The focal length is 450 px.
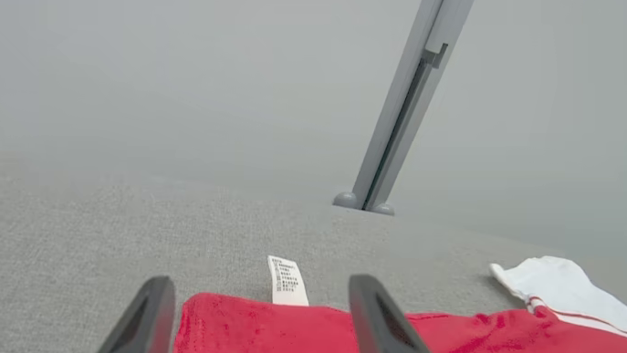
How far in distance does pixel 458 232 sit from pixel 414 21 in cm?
36.1

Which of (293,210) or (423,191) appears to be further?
(423,191)

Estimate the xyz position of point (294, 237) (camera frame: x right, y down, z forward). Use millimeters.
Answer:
(-15, 51, 375)

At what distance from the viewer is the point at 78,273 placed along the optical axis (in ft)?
0.86

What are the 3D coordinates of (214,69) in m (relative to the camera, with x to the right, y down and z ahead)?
(-0.151, -0.160, 0.703)

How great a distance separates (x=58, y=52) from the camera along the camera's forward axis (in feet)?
2.19

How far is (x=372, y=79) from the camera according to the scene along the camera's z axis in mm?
735

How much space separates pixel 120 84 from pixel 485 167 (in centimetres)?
61.1

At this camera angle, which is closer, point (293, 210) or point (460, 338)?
point (460, 338)

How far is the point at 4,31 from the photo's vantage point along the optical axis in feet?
2.12

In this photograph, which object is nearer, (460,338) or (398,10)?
(460,338)

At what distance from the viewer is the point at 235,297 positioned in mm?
259

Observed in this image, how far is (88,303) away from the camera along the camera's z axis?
9.54 inches

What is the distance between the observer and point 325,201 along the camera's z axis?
31.94 inches

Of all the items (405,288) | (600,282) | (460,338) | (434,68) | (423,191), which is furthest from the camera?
(423,191)

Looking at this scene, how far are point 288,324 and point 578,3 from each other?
676mm

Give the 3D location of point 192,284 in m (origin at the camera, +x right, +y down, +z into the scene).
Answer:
(-0.079, 0.070, 0.280)

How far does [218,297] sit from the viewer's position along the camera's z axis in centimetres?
25.5

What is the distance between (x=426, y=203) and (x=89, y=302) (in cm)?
66.8

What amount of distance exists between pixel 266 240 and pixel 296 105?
1.360 feet

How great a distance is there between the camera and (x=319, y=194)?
2.646 feet

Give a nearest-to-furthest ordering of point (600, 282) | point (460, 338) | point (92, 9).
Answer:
point (460, 338) < point (600, 282) < point (92, 9)

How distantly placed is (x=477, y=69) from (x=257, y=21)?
33.6cm
